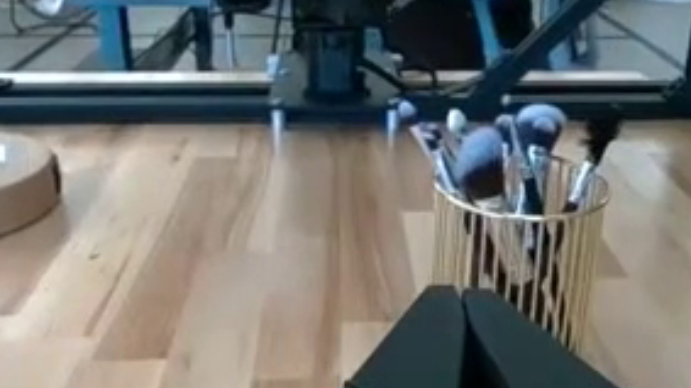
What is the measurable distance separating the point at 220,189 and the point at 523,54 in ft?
1.03

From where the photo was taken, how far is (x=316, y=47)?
2.433 ft

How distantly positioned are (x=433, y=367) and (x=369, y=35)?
2.542 feet

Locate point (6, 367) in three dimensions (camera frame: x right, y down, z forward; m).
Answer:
(-0.167, 0.086, 0.403)

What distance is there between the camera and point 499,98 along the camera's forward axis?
29.52 inches

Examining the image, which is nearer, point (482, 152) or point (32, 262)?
point (482, 152)

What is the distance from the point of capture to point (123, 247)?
1.712 ft

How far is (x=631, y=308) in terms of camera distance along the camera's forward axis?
17.33 inches

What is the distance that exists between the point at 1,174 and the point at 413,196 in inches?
11.35

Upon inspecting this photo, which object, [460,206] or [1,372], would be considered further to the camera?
[1,372]

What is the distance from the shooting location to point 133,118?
2.476 feet

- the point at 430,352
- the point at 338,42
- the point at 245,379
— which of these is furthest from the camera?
the point at 338,42

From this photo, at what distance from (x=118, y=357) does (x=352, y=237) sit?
17.8 centimetres

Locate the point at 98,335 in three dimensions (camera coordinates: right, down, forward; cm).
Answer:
(-13.0, 7.5, 42.9)

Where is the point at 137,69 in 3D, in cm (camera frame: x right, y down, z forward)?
(-47.3, -28.6, 185.1)

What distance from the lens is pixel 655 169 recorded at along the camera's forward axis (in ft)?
2.08

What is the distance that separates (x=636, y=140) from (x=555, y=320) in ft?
1.37

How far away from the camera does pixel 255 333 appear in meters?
0.43

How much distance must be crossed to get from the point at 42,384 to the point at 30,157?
0.24 m

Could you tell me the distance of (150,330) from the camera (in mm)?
433

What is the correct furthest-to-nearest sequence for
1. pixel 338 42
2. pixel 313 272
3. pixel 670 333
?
1. pixel 338 42
2. pixel 313 272
3. pixel 670 333

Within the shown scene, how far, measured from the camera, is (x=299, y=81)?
787 millimetres
